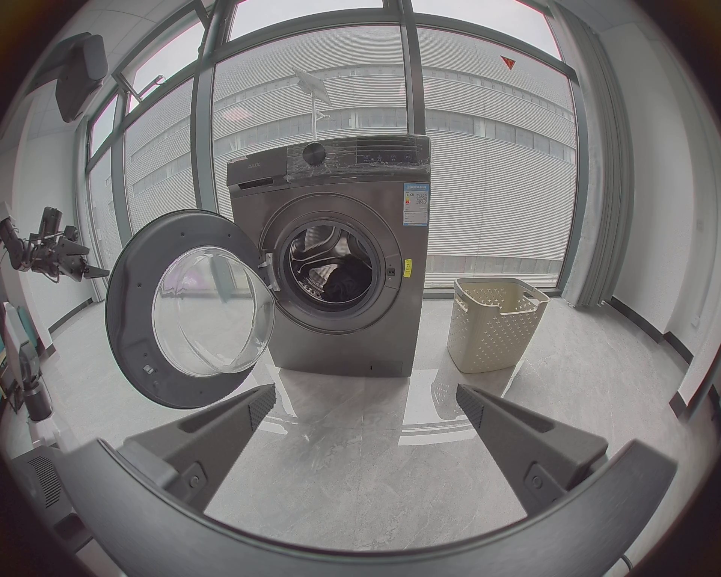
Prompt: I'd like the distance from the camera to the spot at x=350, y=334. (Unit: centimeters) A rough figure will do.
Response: approx. 66 cm

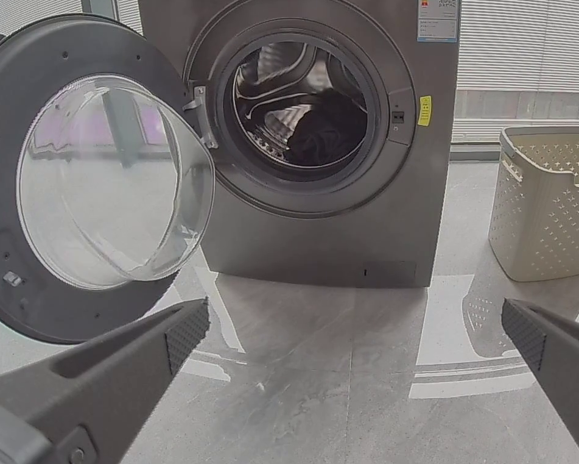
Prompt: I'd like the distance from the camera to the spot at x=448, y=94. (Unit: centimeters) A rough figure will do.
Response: approx. 44 cm

